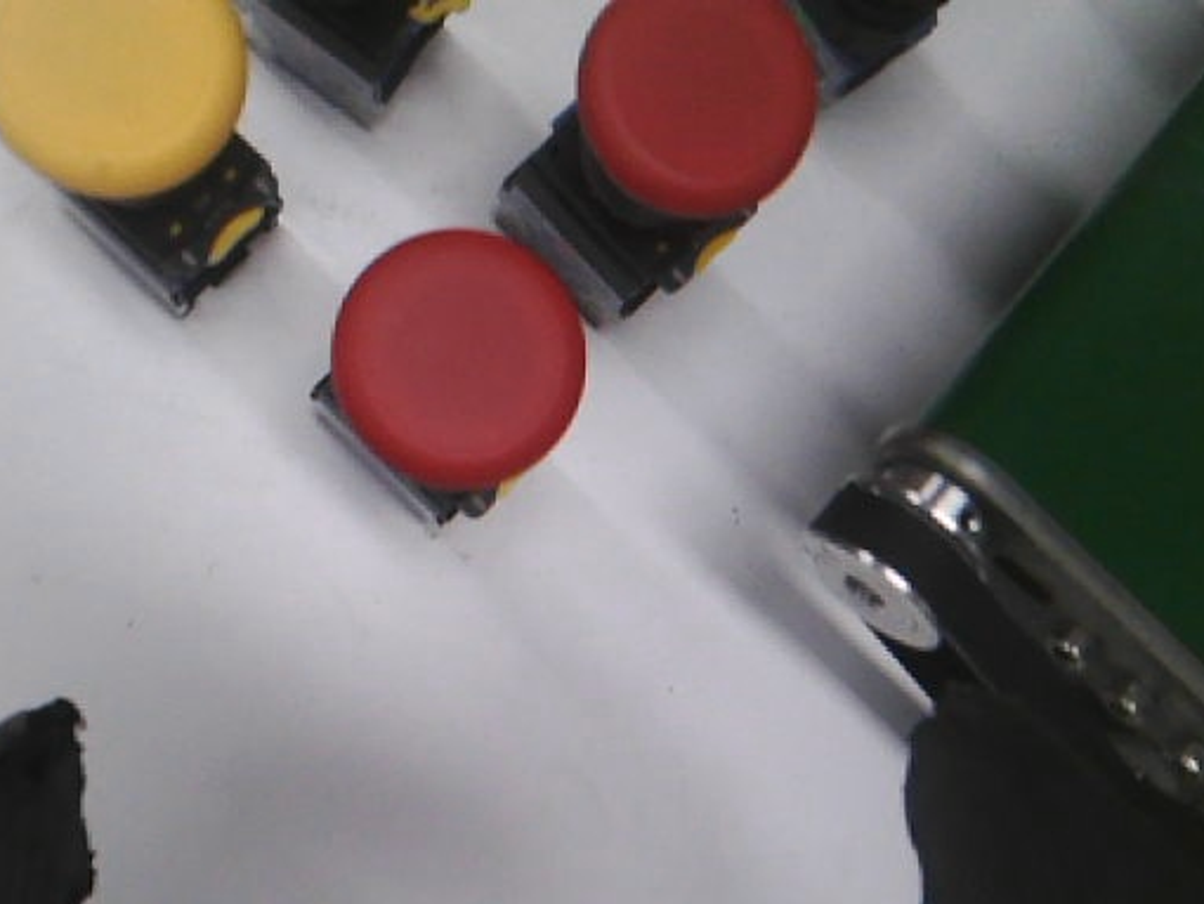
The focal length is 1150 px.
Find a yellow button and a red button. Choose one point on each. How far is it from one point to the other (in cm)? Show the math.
Yellow button: at (107, 93), depth: about 16.5 cm
Red button: at (459, 359), depth: about 17.2 cm
Gap across the image: about 6.1 cm
Depth gap = 17.2 - 16.5 = 0.7 cm
Straight-line distance = sqrt(gap across the image^2 + depth gap^2) = sqrt(6.1^2 + 0.7^2) = 6.1 cm
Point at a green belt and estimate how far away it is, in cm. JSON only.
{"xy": [1139, 400], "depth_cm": 19.0}
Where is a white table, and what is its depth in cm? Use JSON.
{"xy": [454, 803], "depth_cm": 23.9}
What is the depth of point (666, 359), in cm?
25.2
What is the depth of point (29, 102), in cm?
16.3
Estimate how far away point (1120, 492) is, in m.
0.188
